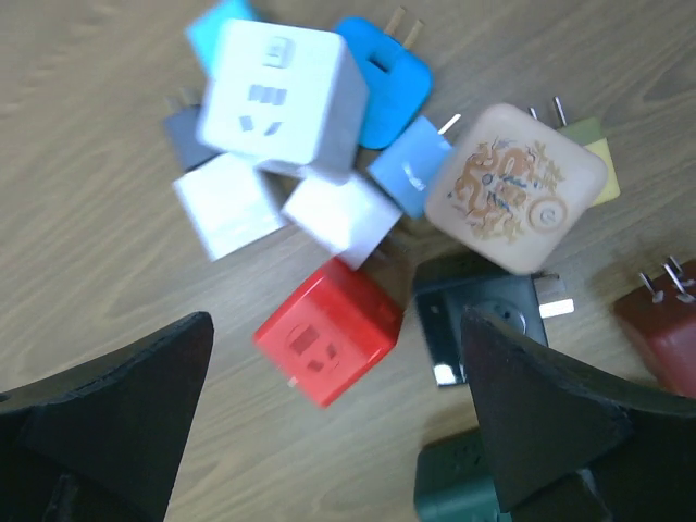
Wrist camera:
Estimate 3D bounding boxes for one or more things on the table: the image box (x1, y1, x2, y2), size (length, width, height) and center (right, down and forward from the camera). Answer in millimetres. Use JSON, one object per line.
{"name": "red power adapter", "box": [253, 258, 403, 407], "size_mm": [60, 55, 60], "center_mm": [-7, 34, 252]}

